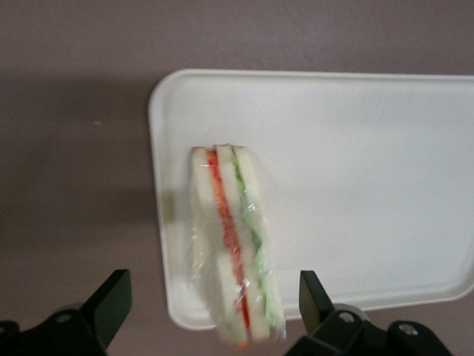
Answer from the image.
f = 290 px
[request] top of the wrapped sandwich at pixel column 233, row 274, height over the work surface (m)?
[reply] 0.11 m.
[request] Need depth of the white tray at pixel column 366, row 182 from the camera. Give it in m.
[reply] 0.29 m.
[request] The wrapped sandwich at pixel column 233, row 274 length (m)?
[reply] 0.15 m.
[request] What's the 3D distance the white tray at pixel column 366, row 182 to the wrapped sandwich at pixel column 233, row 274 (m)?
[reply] 0.17 m.
